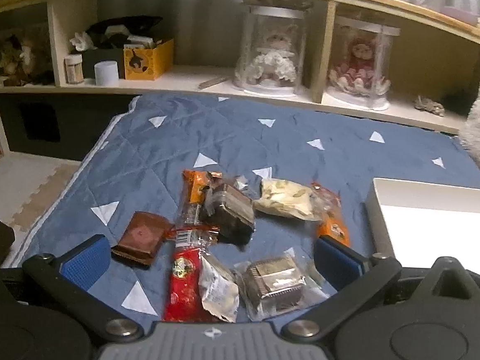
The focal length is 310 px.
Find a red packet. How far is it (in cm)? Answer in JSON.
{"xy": [183, 282], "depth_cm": 30.5}
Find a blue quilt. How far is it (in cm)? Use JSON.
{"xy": [172, 145], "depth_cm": 53.9}
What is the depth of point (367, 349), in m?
0.049
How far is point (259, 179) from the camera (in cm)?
48.5
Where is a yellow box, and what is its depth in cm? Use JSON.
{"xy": [147, 60], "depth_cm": 78.2}
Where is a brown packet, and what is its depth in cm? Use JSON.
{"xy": [142, 238], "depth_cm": 35.9}
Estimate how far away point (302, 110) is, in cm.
67.3
